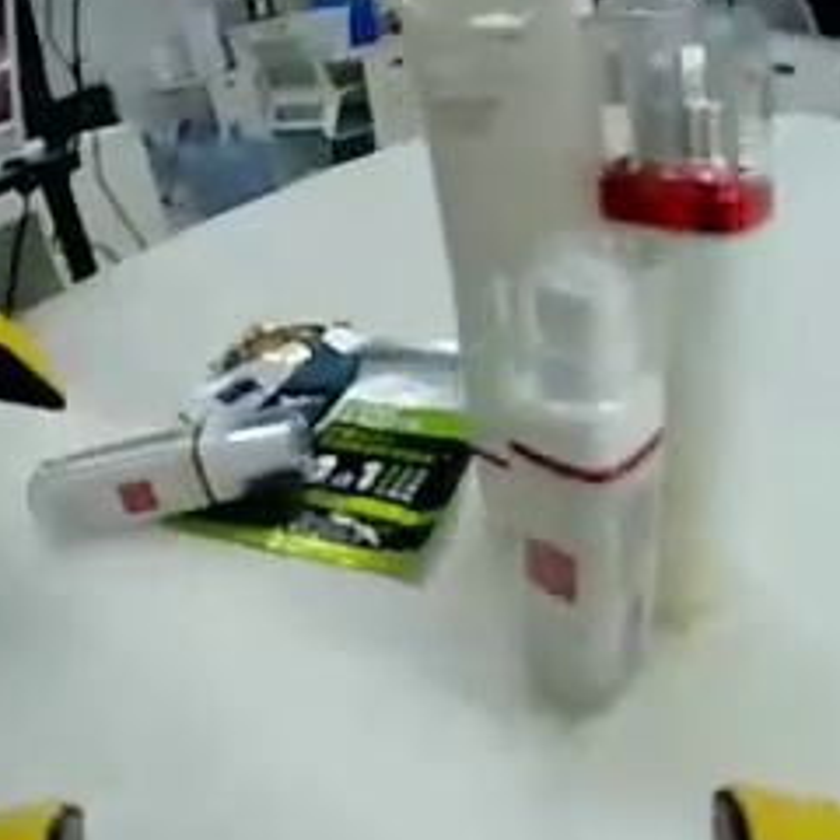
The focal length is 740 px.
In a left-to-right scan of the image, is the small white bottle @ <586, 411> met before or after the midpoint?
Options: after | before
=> after
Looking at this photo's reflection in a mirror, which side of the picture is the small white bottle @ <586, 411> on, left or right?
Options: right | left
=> left
